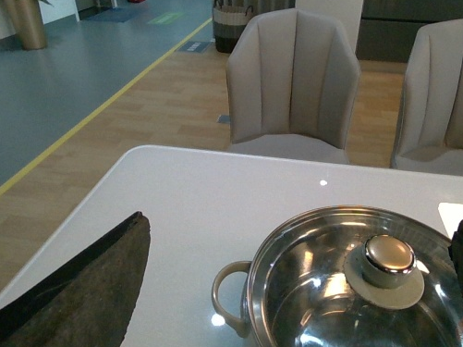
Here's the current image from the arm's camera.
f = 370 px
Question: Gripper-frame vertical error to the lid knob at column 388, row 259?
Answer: Move the gripper 0.168 m down.

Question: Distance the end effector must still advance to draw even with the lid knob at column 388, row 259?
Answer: Approx. 0.149 m.

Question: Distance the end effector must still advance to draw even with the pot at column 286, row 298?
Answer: Approx. 0.194 m.

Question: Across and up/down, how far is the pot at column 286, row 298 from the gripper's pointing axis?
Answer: Go 0.014 m right and 0.275 m down.

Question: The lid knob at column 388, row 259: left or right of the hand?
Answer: Should be right.

